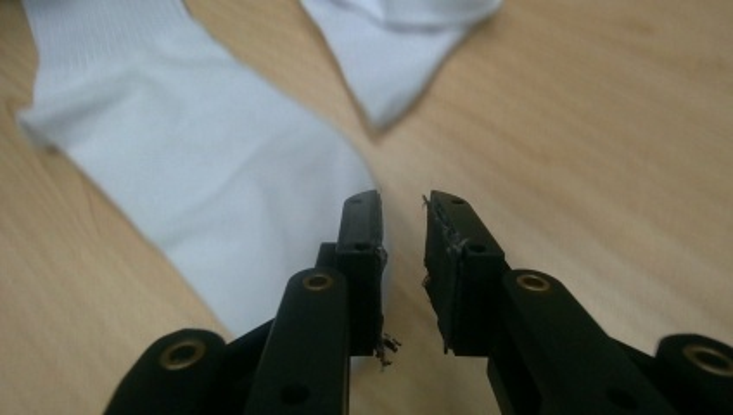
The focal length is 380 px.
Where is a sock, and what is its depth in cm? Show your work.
Position in the image: (227, 172)
Endpoints: (111, 197), (239, 64)
Apparent span = √((239 − 111)² + (197 − 64)²) = 185 px
Actual span ≈ 8.0 cm
Distance = focal length × actual span / apparent span = 380 × 8.0 / 185 = 16.4 cm
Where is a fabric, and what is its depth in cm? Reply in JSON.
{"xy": [389, 38], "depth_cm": 17.3}
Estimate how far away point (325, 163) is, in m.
0.153
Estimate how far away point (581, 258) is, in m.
0.142
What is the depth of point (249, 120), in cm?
16.1
